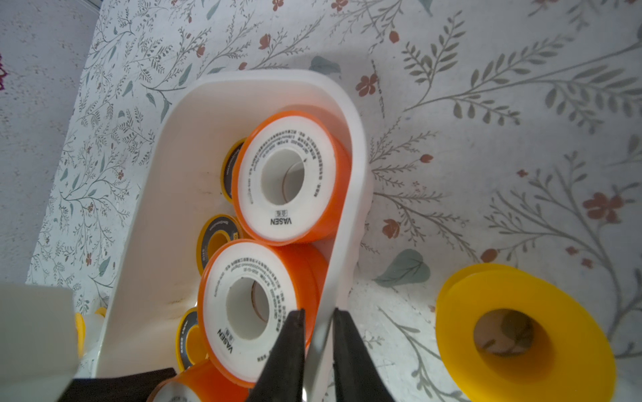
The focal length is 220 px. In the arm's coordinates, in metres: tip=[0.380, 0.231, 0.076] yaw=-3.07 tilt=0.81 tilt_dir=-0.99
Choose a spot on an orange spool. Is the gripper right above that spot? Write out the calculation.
Orange spool: pixel (293, 165)
Where the gripper would land: (319, 324)
Offset right in the image ≈ -0.029 m
Offset up in the image ≈ 0.077 m
Image right, in the arm's axes = (cos(yaw), sin(yaw)) = (cos(-3.07), sin(-3.07)) = (-0.997, -0.072)
Image up, in the arm's axes = (-sin(yaw), cos(yaw)) = (0.072, -0.997)
Move = offset right * image right + offset up * image up = -0.029 * (-0.997, -0.072) + 0.077 * (0.072, -0.997) = (0.034, -0.075) m
Target = tip + move = (0.380, 0.231) + (0.034, -0.075) = (0.414, 0.156) m
Length of the move = sqrt(0.034^2 + (-0.075)^2) = 0.082 m
Lined up (within 0.02 m)? 0.082 >= 0.02, so no
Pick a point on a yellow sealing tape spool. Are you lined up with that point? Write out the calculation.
Yellow sealing tape spool: pixel (565, 369)
Where the gripper would land: (319, 324)
Offset right in the image ≈ 0.086 m
Offset up in the image ≈ -0.012 m
Image right, in the arm's axes = (cos(yaw), sin(yaw)) = (cos(-3.07), sin(-3.07)) = (-0.997, -0.072)
Image up, in the arm's axes = (-sin(yaw), cos(yaw)) = (0.072, -0.997)
Move = offset right * image right + offset up * image up = 0.086 * (-0.997, -0.072) + (-0.012) * (0.072, -0.997) = (-0.087, 0.006) m
Target = tip + move = (0.380, 0.231) + (-0.087, 0.006) = (0.293, 0.237) m
Length of the move = sqrt((-0.087)^2 + 0.006^2) = 0.087 m
Lined up (within 0.02 m)? 0.087 >= 0.02, so no
